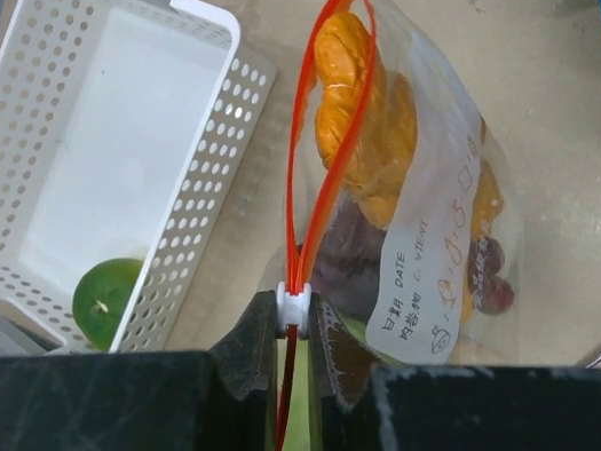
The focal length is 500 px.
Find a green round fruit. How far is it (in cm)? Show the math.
Pixel: (102, 293)
Endpoints: (85, 336), (116, 258)
Apparent size = sqrt((116 - 85)^2 + (336 - 258)^2) = 84 px
True size ≈ 6.5 cm
Distance from the camera = focal length * true size / apparent size = 500 * 6.5 / 84 = 38.7 cm
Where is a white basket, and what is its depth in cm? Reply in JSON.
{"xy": [129, 85], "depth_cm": 45.6}
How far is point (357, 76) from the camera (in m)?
0.171
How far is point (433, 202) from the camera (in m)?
0.188
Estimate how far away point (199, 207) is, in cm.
37.5
